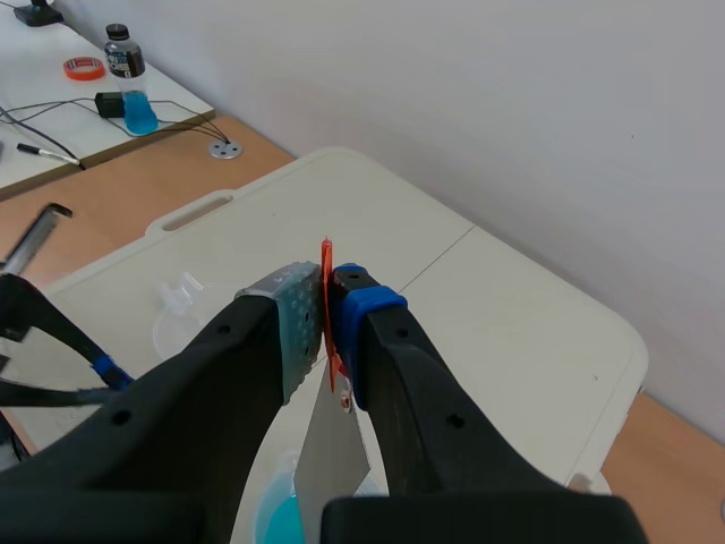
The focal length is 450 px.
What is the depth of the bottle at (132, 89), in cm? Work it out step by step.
True size ≈ 22.6 cm
Edge pixels: (116, 24), (143, 134)
Size in the image = √((143 − 116)² + (134 − 24)²) = 113 px
Depth = focal length × true size ÷ size in the image = 450 × 22.6 ÷ 113 = 90.0 cm
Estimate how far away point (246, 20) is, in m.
0.891
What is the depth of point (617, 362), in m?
0.508
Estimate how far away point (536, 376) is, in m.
0.482
